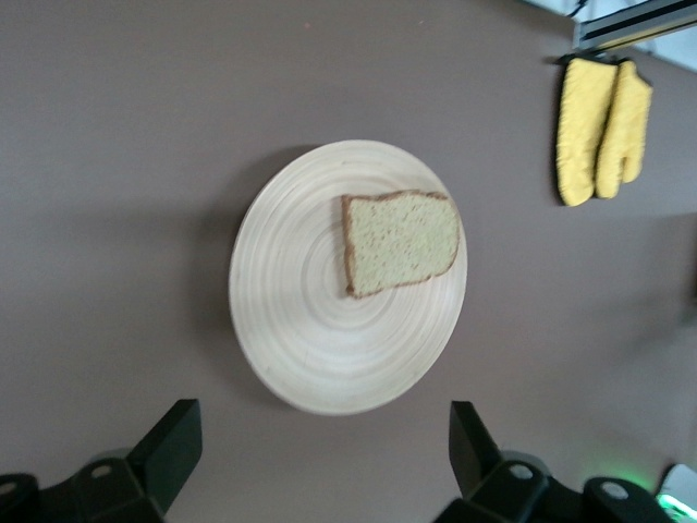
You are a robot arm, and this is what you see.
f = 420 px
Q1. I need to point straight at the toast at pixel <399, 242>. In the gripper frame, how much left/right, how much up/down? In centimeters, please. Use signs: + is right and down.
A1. [6.4, -6.1]

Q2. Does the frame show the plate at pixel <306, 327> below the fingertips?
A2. no

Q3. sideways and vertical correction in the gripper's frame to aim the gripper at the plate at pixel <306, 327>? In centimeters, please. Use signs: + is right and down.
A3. [-4.0, 3.1]

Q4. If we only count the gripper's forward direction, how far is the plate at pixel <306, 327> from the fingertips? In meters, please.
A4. 0.296

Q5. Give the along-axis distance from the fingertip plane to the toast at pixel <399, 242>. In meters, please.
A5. 0.328

